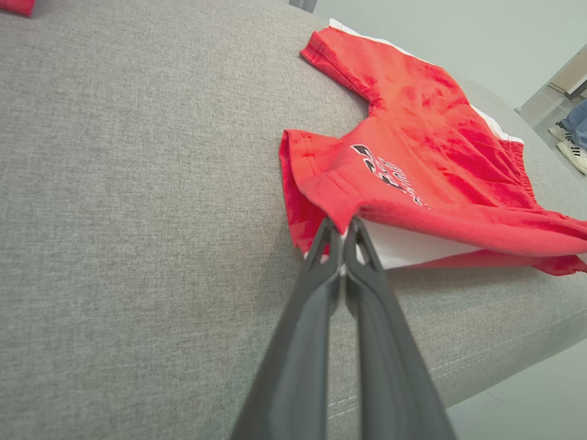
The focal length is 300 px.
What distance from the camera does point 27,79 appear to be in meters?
0.161

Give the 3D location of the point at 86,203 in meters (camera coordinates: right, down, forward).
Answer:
(-0.093, -0.008, 0.143)

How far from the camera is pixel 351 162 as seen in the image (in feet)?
0.552

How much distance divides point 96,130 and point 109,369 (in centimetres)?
11.4

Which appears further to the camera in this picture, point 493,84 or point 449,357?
point 493,84

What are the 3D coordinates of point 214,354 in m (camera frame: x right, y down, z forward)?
(-0.035, 0.060, 0.138)

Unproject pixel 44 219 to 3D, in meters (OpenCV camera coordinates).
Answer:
(-0.104, 0.000, 0.134)

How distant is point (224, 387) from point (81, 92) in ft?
0.553

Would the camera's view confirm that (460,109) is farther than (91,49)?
Yes

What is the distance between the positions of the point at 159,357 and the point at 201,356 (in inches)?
0.65

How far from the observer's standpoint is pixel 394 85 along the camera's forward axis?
28.6 cm

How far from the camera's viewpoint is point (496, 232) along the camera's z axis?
7.03 inches

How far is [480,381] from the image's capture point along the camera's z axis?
0.693ft

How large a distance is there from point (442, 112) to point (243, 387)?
0.317m

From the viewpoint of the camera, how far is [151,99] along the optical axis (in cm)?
18.2

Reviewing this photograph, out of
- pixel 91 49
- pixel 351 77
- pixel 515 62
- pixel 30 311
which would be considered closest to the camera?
pixel 30 311

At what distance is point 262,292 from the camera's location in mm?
155

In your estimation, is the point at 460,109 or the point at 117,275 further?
the point at 460,109

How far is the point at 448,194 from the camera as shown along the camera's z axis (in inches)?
9.03

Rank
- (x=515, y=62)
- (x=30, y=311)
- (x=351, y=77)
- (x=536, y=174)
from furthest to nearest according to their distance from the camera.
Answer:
(x=515, y=62)
(x=536, y=174)
(x=351, y=77)
(x=30, y=311)

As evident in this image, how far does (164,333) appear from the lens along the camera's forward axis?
0.134 meters

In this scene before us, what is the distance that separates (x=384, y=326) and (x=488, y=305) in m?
0.207

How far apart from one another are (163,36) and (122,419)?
0.760ft
